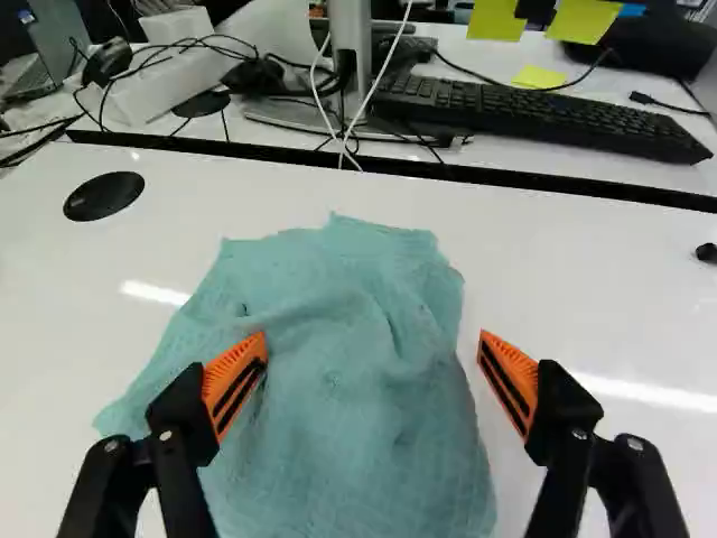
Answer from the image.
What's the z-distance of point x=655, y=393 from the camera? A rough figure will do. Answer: 186 millimetres
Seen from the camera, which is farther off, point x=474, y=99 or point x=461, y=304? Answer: Point x=474, y=99
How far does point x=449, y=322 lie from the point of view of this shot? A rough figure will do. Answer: 205 millimetres
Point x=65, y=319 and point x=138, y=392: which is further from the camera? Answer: Point x=65, y=319
